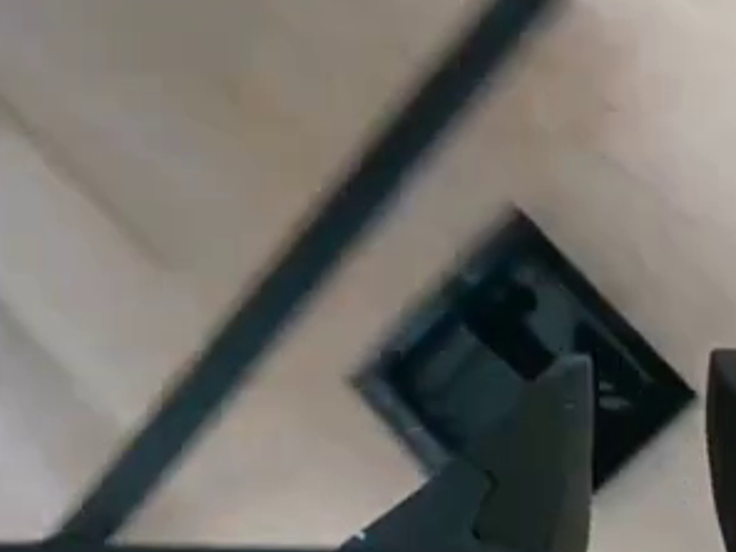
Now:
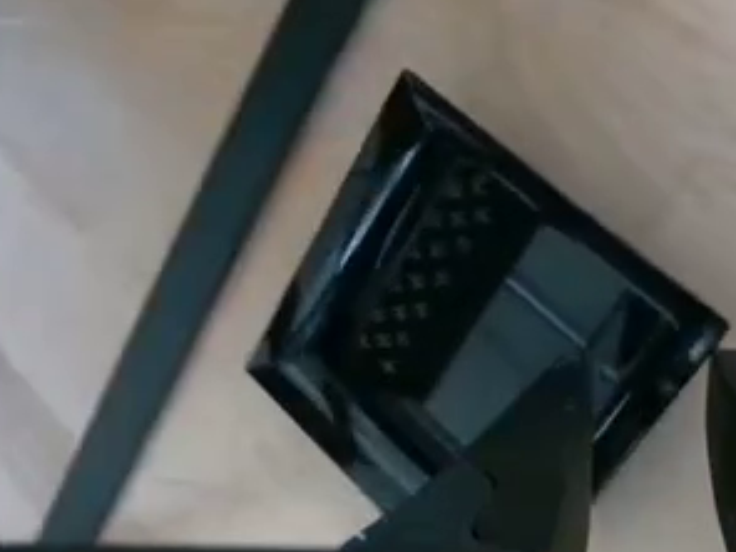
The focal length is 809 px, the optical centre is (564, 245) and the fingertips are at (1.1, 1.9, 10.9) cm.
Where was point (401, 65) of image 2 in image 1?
[503, 199]
